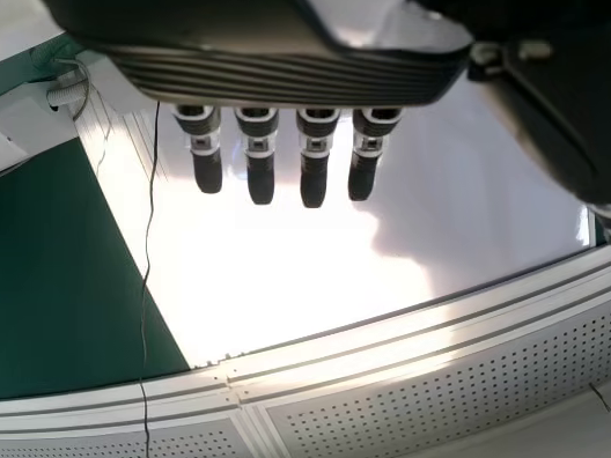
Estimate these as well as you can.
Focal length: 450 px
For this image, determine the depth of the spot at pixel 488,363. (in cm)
Maybe 78.0 cm.
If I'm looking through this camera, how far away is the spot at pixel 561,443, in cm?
Estimated at 78.2 cm.
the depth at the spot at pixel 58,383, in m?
Its depth is about 0.786 m.
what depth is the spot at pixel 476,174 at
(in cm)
Maybe 64.9 cm.
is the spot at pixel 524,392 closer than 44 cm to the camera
No
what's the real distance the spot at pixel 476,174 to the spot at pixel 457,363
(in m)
I'd say 0.348 m.
